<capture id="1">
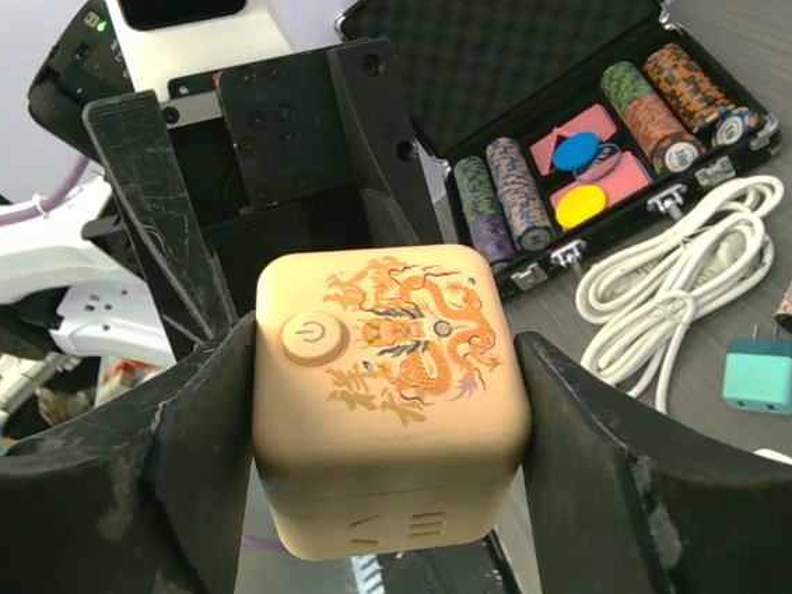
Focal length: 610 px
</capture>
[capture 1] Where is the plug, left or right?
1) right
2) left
1

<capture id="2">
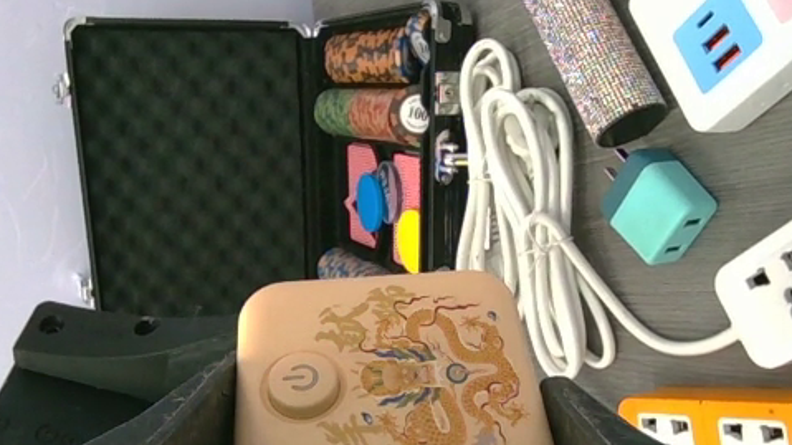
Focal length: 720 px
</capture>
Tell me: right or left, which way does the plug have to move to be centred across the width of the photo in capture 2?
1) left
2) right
1

